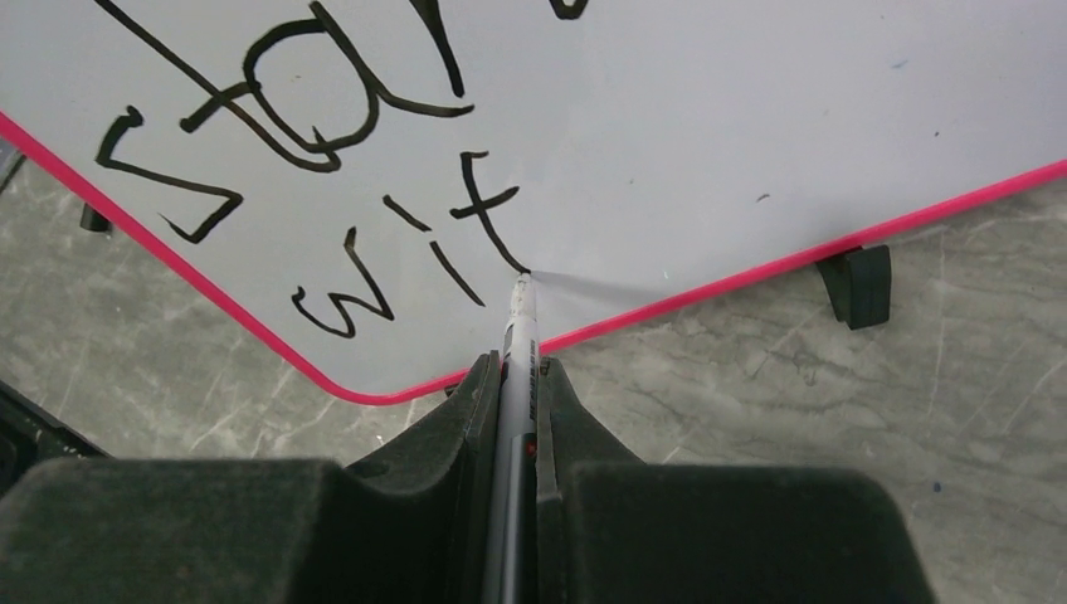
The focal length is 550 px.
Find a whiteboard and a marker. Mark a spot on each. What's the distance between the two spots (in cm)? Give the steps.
Whiteboard: pixel (357, 154), depth ≈ 15.7 cm
Marker: pixel (516, 420), depth ≈ 11.5 cm
Difference across the image ≈ 8.3 cm
Depth difference = 15.7 - 11.5 = 4.2 cm
Total distance = sqrt(difference across the image^2 + depth difference^2) = sqrt(8.3^2 + 4.2^2) = 9.3 cm
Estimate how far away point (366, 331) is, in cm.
20.9
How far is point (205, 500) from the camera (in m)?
0.033
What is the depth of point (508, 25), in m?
0.135
